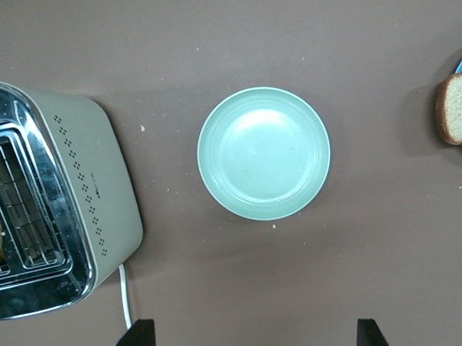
Of the two sideways gaps around the toaster, is the gap to the left border the larger one?
No.
If the camera had to face away from the toaster, which way would it rotate, left or right?
Right.
